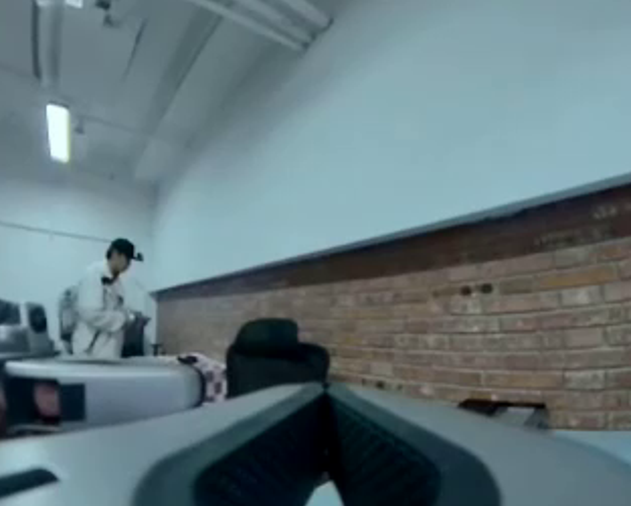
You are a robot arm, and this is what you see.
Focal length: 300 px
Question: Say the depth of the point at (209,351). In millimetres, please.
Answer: 2379

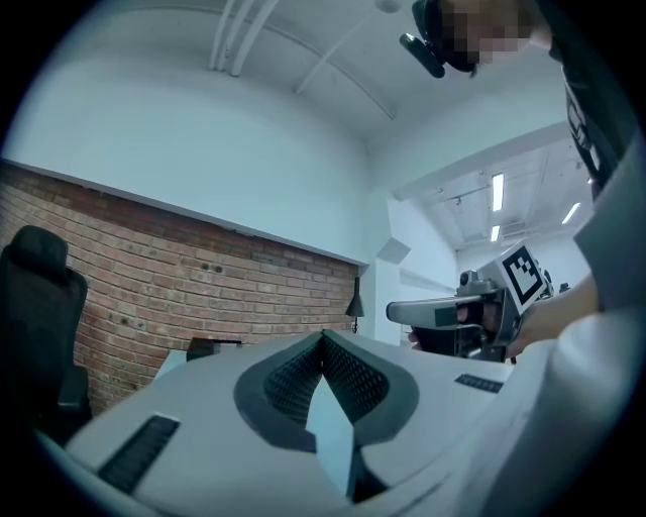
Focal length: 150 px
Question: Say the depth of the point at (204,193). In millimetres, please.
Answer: 591

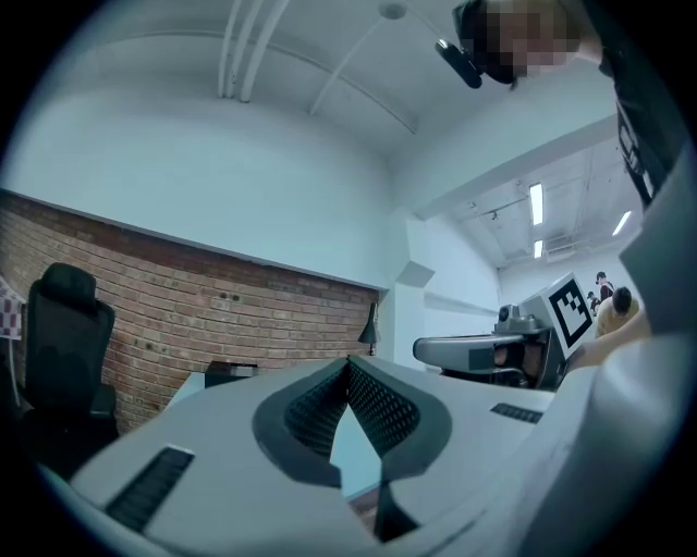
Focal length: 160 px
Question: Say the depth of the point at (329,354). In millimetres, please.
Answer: 1045

